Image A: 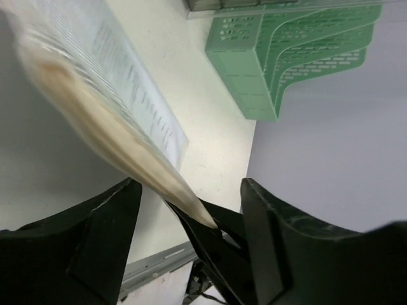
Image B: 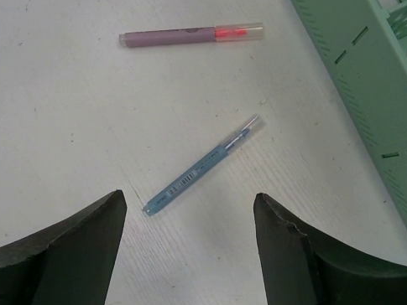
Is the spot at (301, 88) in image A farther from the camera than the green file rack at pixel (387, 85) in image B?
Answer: Yes
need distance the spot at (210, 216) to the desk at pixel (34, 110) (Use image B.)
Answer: 7.0 inches
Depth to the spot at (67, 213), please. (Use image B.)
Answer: 10.8 inches
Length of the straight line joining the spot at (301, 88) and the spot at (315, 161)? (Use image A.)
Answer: 9.9 inches
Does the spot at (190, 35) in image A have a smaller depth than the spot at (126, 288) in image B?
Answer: No
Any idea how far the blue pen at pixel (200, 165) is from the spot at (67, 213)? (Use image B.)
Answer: 4.7 inches
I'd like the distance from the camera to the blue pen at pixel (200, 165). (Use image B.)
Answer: 10.4 inches
